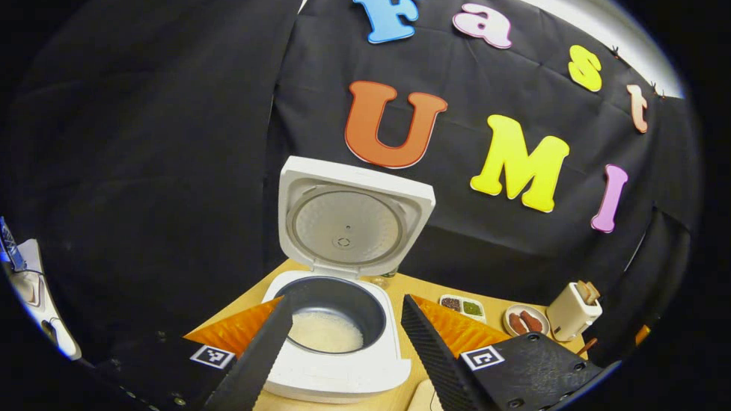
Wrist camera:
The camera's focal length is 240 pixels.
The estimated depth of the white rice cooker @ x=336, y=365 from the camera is 0.234 meters.
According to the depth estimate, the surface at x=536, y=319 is 0.547 meters from the camera.
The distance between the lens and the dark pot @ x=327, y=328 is 0.409 meters.
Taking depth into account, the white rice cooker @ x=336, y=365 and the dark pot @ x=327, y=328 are 0.186 meters apart.
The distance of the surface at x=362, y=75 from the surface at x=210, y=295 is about 1.125 meters.
